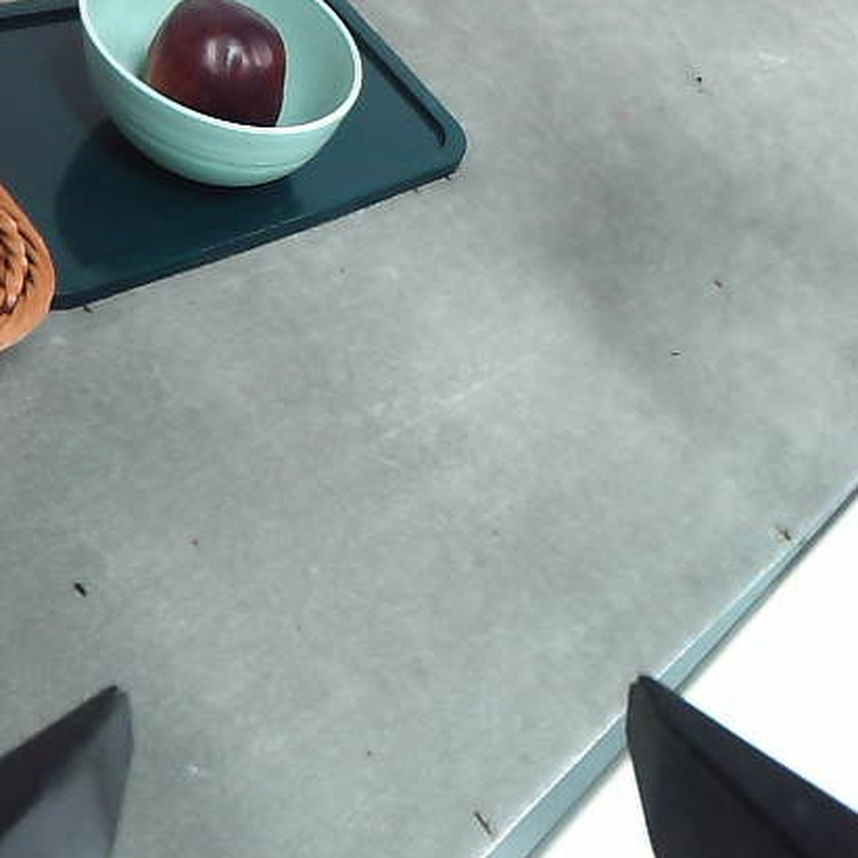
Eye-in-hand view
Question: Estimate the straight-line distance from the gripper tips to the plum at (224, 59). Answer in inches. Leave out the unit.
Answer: 13.6

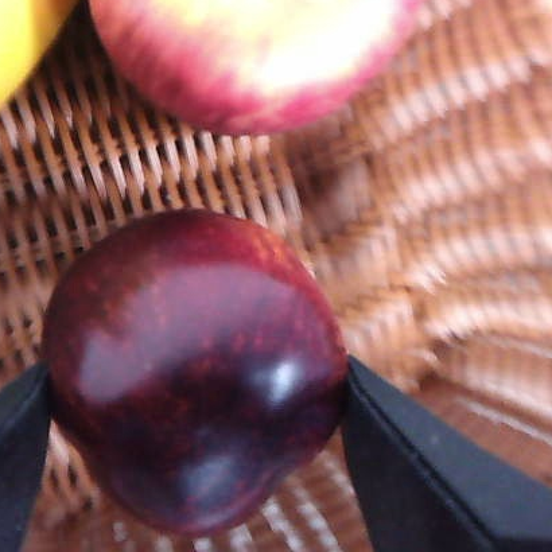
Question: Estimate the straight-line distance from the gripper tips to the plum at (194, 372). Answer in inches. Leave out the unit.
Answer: 0.9

